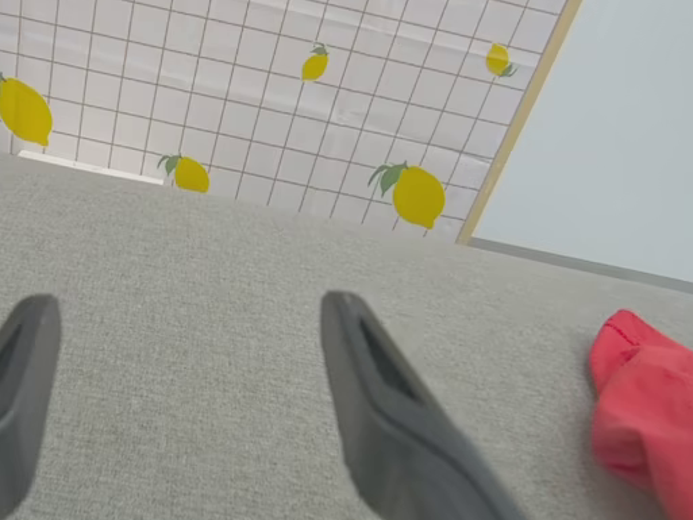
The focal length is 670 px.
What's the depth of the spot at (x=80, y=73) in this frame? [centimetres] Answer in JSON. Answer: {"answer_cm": 84.3}
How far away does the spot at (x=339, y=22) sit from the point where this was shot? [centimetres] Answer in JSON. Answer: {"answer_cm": 87.7}
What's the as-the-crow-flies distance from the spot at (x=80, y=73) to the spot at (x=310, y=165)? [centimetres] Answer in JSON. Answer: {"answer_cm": 34.9}
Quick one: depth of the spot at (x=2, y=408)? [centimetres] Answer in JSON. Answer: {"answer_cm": 7.4}
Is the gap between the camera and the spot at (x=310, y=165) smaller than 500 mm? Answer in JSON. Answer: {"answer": false}
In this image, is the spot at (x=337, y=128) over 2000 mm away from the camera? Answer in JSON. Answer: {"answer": false}
